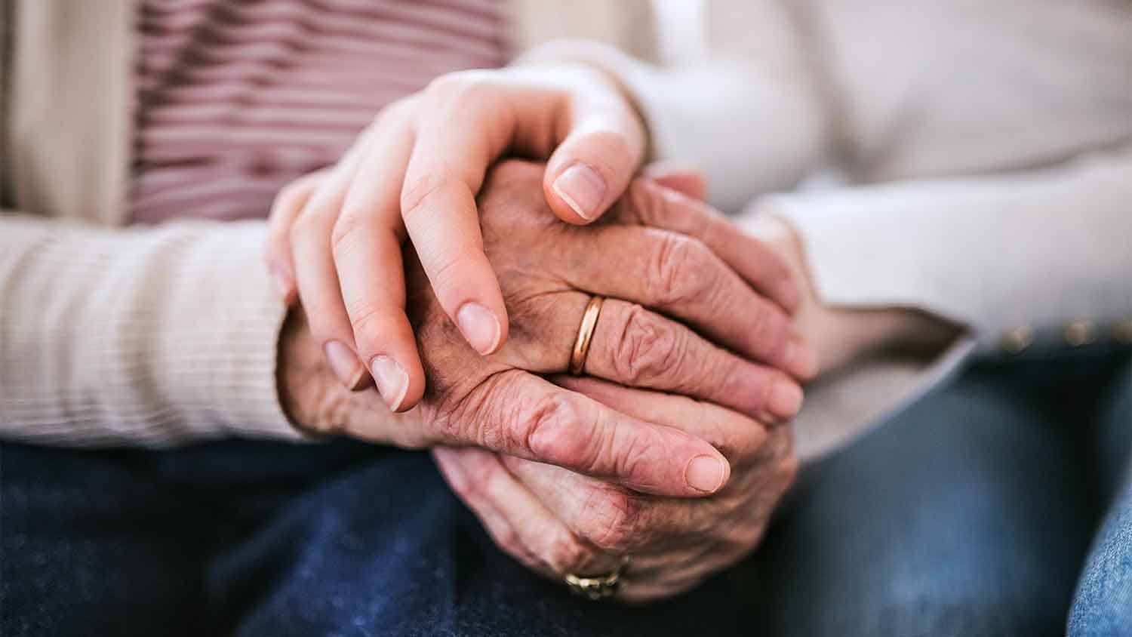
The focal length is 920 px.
When you look at this picture and think about how far things are from the camera, which would you say is nearer, the spot at pixel <569, 417> or the spot at pixel <5, 124>? The spot at pixel <569, 417> is closest.
what is distance of the gold wedding ring @ <584, 336> to the camera
(in cm) I'd estimate 22.6 cm.
Check whether the distance from the camera to the spot at pixel <572, 347> is below 40 cm. True or false? True.
